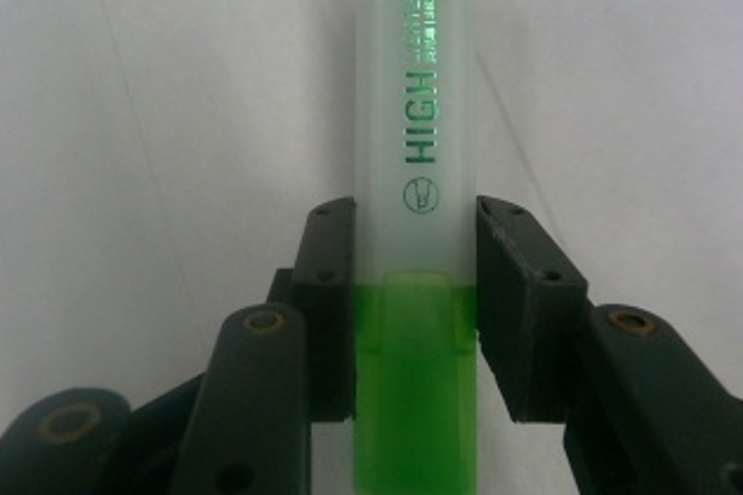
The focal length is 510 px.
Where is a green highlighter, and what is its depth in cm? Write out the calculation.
Position in the image: (413, 451)
Edge pixels: (357, 212), (472, 212)
Span in pixels = 472 - 357 = 115 px
Real span ≈ 1.9 cm
Depth = focal length × real span / span in pixels = 510 × 1.9 / 115 = 8.4 cm
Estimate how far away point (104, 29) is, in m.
0.139
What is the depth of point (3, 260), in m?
0.127
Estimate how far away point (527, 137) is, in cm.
13.6
